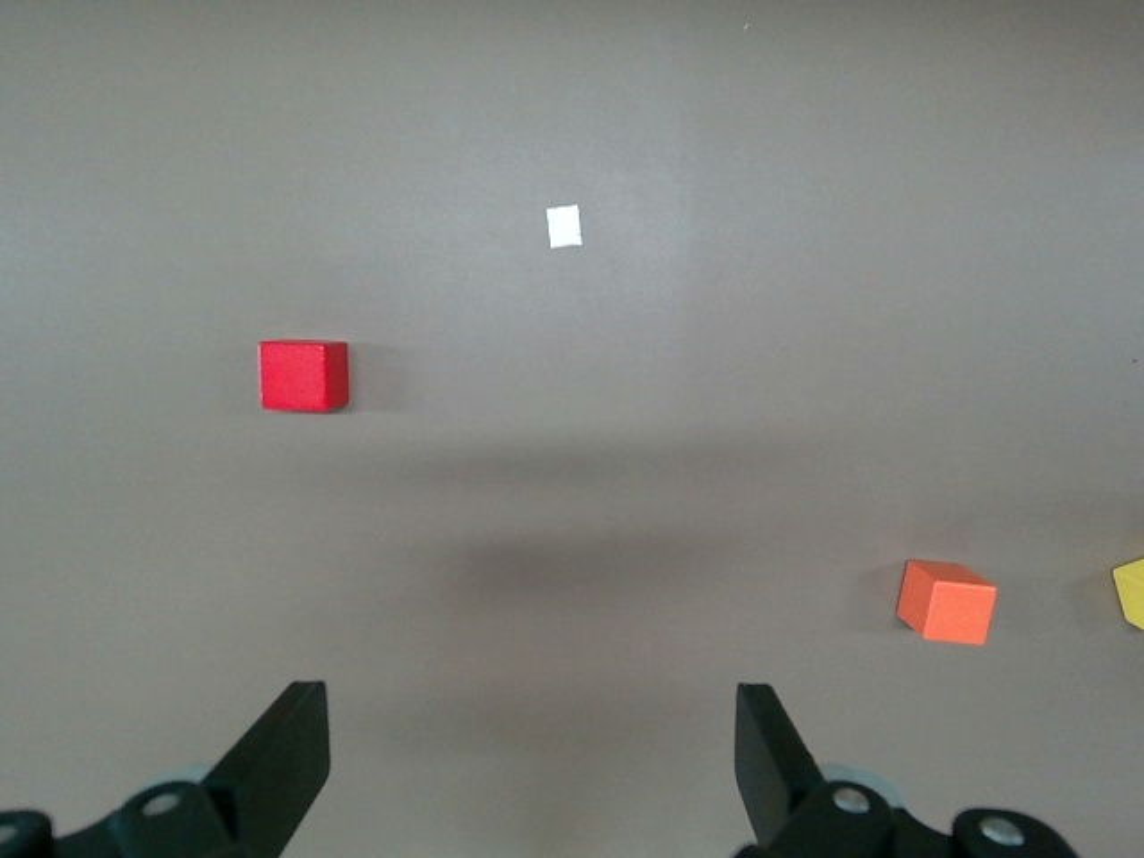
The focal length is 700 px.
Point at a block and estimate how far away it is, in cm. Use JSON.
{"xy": [948, 599], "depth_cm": 53.3}
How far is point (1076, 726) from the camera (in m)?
0.60
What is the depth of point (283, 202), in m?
0.52
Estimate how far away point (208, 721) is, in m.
0.59
